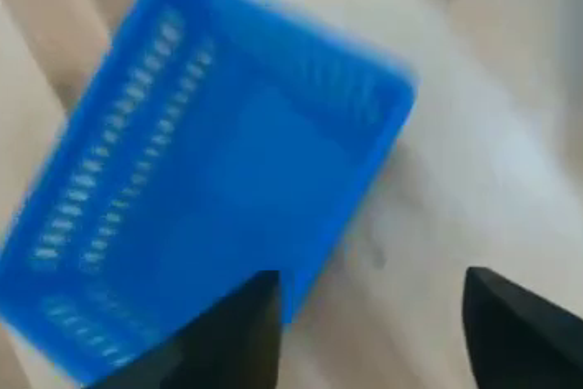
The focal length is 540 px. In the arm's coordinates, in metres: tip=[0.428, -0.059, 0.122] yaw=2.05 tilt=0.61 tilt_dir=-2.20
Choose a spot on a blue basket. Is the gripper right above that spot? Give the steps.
Blue basket: pixel (239, 117)
Spot straight below the gripper: (437, 294)
Error right in the picture: about -0.092 m
Error up in the picture: about 0.085 m
Picture right, in the arm's axes = (cos(yaw), sin(yaw)) = (cos(2.05), sin(2.05)) = (-0.461, 0.887)
Picture up, in the arm's axes = (-sin(yaw), cos(yaw)) = (-0.887, -0.461)
Move = error right * picture right + error up * picture up = -0.092 * (-0.461, 0.887) + 0.085 * (-0.887, -0.461) = (-0.033, -0.121) m
New position = tip + move = (0.428, -0.059) + (-0.033, -0.121) = (0.395, -0.180) m
Distance to move = sqrt((-0.033)^2 + (-0.121)^2) = 0.125 m
Lined up (within 0.02 m)? 0.125 >= 0.02, so no
